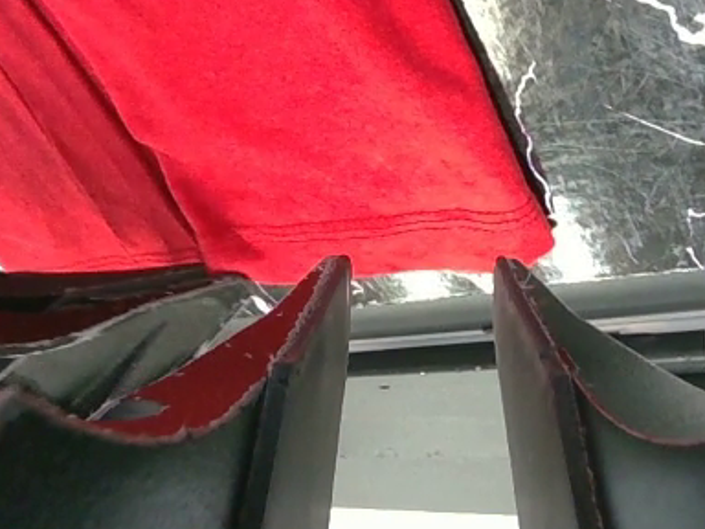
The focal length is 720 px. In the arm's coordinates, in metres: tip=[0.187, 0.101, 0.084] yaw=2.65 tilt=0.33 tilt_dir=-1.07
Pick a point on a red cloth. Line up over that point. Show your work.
Red cloth: pixel (145, 19)
Spot straight below the gripper: (492, 88)
Offset right in the image ≈ -0.103 m
Offset up in the image ≈ 0.013 m
Image right, in the arm's axes = (cos(yaw), sin(yaw)) = (cos(2.65), sin(2.65)) = (-0.882, 0.472)
Image up, in the arm's axes = (-sin(yaw), cos(yaw)) = (-0.472, -0.882)
Move = offset right × image right + offset up × image up = -0.103 × (-0.882, 0.472) + 0.013 × (-0.472, -0.882) = (0.085, -0.060) m
Target = tip + move = (0.187, 0.101) + (0.085, -0.060) = (0.272, 0.041) m
Distance to move = √(0.085² + (-0.060)²) = 0.104 m
Lined up to begin with (within 0.02 m)? 0.104 ≥ 0.02, so no
